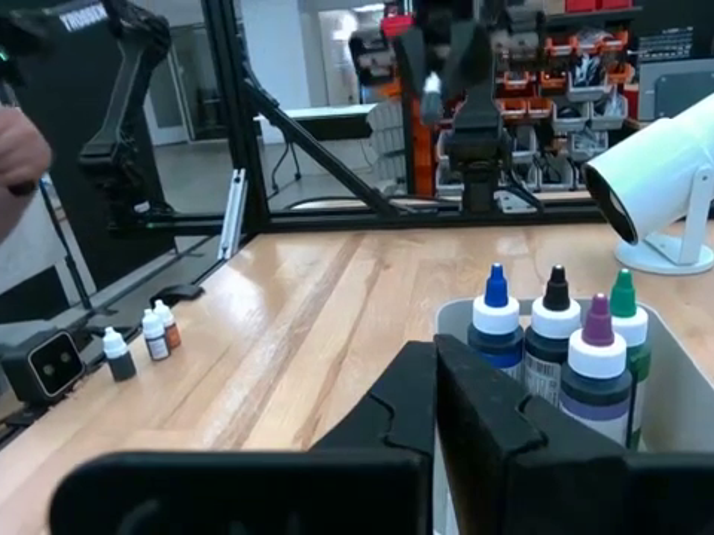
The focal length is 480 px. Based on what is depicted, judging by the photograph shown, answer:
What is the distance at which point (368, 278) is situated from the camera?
0.60 metres

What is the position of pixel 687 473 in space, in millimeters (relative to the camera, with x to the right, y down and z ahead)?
(24, 15, 34)

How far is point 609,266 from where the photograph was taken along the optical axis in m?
0.54

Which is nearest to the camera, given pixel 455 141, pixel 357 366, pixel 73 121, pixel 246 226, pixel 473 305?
pixel 473 305

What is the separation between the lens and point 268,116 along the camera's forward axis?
74.3 centimetres

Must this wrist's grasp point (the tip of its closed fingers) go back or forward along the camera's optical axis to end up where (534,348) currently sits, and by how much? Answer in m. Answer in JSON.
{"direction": "forward", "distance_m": 0.171}

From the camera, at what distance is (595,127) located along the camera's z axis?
2.02 m

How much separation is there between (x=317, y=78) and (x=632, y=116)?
3181mm

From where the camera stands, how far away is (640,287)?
0.49 metres

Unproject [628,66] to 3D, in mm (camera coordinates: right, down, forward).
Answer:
(1163, -863, 1992)

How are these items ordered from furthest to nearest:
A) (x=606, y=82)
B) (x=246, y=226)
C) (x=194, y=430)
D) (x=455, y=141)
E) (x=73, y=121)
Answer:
(x=73, y=121), (x=606, y=82), (x=246, y=226), (x=455, y=141), (x=194, y=430)

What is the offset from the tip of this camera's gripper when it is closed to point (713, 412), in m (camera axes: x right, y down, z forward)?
(0.153, 0.050, 0.110)

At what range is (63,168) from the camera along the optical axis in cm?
248.9

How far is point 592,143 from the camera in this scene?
2.04m

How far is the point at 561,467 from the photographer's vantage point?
4.6cm

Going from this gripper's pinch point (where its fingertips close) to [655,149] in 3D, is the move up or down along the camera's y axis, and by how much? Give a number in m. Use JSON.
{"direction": "up", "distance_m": 0.141}

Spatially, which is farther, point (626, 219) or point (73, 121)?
point (73, 121)

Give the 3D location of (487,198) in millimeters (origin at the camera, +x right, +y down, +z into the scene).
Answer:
(198, -105, 723)

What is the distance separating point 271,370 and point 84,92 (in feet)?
9.09

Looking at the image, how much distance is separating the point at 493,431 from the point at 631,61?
7.980 feet

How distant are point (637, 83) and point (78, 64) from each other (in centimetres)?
271.8

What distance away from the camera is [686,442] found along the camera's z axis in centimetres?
24.2

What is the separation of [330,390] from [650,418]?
229 mm

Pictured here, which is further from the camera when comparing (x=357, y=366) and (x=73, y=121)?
(x=73, y=121)

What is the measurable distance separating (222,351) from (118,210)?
50.7 centimetres

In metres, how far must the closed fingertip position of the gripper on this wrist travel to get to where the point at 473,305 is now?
0.20
